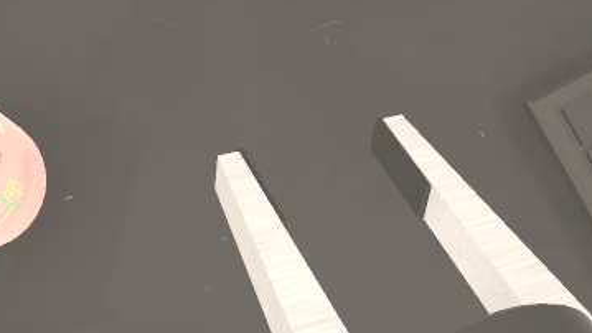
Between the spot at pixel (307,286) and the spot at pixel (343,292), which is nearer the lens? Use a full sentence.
Weighing the spot at pixel (343,292) against the spot at pixel (307,286) for camera distance, the nearer is the spot at pixel (307,286).
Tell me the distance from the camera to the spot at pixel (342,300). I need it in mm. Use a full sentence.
From the look of it, the spot at pixel (342,300) is 473 millimetres from the camera.
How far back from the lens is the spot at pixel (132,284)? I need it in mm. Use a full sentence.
The estimated depth of the spot at pixel (132,284) from the camera is 470 millimetres.
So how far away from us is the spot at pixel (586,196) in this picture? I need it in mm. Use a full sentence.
The spot at pixel (586,196) has a depth from the camera of 468 millimetres.
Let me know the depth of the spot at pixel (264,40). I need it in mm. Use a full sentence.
The spot at pixel (264,40) sits 483 millimetres from the camera.
